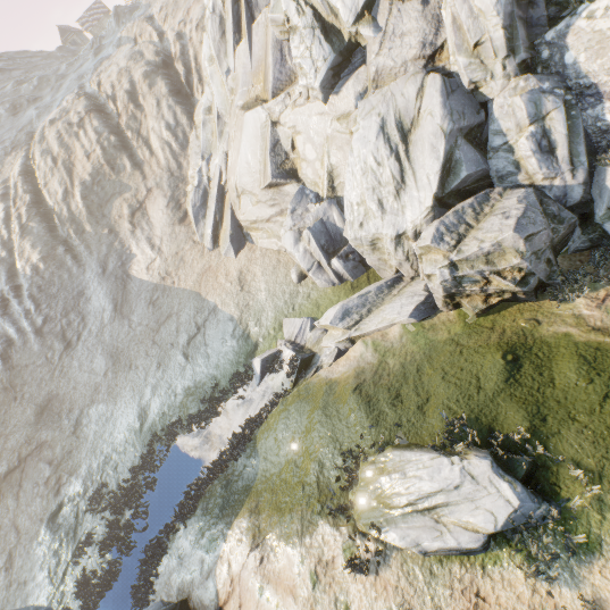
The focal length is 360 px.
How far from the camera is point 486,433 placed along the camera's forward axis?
8138 mm

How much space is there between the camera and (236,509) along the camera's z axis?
1217cm

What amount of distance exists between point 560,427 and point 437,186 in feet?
23.9

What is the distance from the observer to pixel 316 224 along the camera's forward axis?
16.2 meters

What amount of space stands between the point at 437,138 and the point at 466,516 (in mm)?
10160

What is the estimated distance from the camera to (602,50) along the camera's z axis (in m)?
8.89

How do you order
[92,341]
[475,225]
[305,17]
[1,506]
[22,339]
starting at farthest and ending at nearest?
[22,339] → [92,341] → [1,506] → [305,17] → [475,225]

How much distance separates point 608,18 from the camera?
8598 mm

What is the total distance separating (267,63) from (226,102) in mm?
5516

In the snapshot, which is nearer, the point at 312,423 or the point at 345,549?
the point at 345,549

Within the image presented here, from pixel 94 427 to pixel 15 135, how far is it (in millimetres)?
40851

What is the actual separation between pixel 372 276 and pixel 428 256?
4.27 meters

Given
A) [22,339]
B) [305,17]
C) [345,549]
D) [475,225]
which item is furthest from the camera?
[22,339]

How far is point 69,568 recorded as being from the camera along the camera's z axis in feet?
53.7

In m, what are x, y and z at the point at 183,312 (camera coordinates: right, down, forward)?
(-7.27, 0.47, 21.98)

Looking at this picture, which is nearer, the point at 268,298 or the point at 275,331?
the point at 275,331

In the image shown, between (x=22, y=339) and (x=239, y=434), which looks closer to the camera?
(x=239, y=434)

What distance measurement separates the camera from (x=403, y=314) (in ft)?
39.7

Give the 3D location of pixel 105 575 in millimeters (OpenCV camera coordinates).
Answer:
(-7946, 10766, 14848)

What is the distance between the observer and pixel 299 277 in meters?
17.6

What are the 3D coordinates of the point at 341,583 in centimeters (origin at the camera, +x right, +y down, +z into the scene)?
(80, 607, 802)

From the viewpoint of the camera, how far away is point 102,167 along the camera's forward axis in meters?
31.0

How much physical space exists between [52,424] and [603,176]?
28.5 meters
